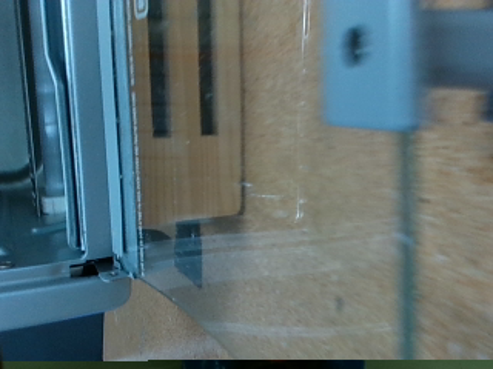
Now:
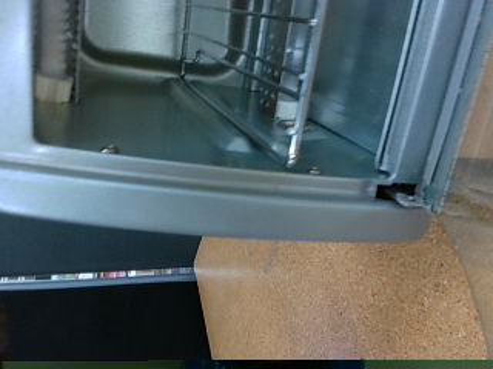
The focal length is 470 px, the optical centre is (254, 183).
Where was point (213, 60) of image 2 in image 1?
[17, 167]
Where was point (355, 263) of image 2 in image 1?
[181, 329]
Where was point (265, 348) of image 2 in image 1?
out of view
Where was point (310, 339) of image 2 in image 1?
out of view
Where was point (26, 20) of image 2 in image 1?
out of view
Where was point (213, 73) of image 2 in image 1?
[21, 178]
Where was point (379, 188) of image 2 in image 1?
[77, 267]
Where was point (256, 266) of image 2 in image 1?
[135, 349]
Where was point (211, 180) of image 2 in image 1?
out of view
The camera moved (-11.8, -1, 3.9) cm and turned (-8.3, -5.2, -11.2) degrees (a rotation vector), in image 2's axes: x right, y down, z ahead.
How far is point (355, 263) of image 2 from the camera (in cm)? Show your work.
Match in image 1: (181, 329)
Lens distortion: small
Without the rotation = (181, 329) rotated by (8.3, 5.2, 11.2) degrees = (206, 244)
Shift in x = 206 - 355 = -149 px
Pixels from centre = 206 - 254 = -48 px
Depth = (focal length * move right - pixels from centre * move ahead) / shift = (470 * (-11.8) - (-48) * 3.9) / (-149) = (-5546 - (-187.2)) / (-149) = -5358.8 / (-149) = 36.0 cm
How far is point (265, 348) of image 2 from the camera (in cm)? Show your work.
Match in image 1: out of view, so can't triangulate
Depth by eye: about 52.4 cm
